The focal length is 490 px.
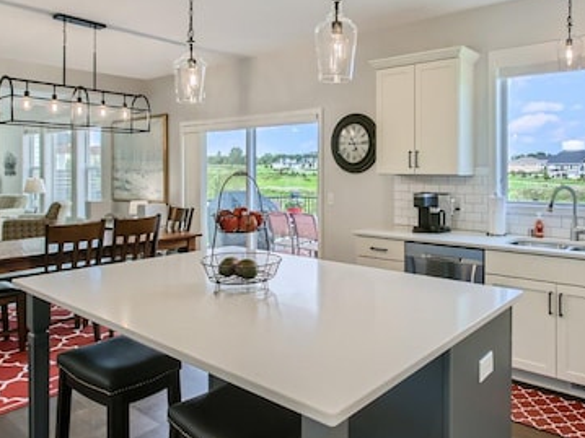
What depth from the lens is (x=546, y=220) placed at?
3.47m

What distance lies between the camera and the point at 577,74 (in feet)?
10.8

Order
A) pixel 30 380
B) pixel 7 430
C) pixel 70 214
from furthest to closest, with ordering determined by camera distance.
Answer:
1. pixel 70 214
2. pixel 7 430
3. pixel 30 380

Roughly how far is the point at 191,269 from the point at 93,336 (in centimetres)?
217

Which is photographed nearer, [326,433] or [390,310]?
[326,433]

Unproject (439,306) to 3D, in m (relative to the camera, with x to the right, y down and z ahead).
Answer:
(0.53, 0.31, 1.75)

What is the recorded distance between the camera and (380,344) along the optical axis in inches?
55.5

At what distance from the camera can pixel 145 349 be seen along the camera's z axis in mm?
2123

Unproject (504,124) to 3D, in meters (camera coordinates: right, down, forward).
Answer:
(1.67, -0.74, 3.66)

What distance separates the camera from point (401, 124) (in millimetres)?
3881

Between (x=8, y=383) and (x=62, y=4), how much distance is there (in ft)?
8.94

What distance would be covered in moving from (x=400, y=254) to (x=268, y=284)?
1.76 meters

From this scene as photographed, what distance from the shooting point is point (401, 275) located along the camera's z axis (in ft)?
7.52

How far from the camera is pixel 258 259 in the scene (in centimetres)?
219

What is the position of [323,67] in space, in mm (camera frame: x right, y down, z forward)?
(139, -661, 2072)

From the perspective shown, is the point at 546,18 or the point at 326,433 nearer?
the point at 326,433

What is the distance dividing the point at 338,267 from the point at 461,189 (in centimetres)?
182

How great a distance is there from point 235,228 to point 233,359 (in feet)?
2.63

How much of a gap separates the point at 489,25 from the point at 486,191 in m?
1.30

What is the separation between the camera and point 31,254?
3.81m

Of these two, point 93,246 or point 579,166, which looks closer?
point 579,166

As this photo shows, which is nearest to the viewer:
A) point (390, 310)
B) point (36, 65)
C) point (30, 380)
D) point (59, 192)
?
point (390, 310)

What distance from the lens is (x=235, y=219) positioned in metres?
2.08
